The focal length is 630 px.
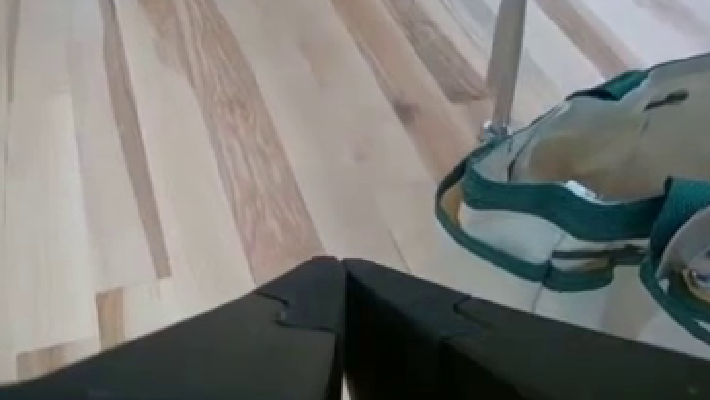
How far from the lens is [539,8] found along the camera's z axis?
1.852ft

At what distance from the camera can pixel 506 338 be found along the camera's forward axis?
65mm

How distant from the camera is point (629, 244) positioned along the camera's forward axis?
0.835ft

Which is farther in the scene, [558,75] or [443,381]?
[558,75]

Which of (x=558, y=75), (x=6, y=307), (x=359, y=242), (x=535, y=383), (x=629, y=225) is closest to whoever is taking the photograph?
(x=535, y=383)

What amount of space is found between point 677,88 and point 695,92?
12mm

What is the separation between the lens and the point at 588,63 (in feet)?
1.712

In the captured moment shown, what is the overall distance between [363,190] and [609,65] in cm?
24.6

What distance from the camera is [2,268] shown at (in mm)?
343

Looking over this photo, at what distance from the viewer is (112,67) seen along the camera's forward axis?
45.6 cm

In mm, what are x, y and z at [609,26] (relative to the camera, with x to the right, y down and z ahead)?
(212, -147, 558)

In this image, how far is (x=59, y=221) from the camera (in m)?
0.367

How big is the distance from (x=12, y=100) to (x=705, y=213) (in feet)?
1.363

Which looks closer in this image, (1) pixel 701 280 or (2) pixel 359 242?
(1) pixel 701 280

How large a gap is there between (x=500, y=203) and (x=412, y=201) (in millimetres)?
154

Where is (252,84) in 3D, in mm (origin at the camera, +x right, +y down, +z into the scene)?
(-76, -85, 463)

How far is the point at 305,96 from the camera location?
1.509 feet

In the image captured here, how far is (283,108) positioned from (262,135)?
0.102 feet

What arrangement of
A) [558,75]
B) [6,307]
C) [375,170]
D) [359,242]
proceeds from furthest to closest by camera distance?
[558,75] → [375,170] → [359,242] → [6,307]

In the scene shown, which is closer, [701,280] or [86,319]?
[701,280]

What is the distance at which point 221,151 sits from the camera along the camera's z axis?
418 millimetres

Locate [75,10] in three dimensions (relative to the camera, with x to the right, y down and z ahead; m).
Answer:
(-0.229, -0.155, 0.493)

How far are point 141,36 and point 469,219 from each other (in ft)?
1.079
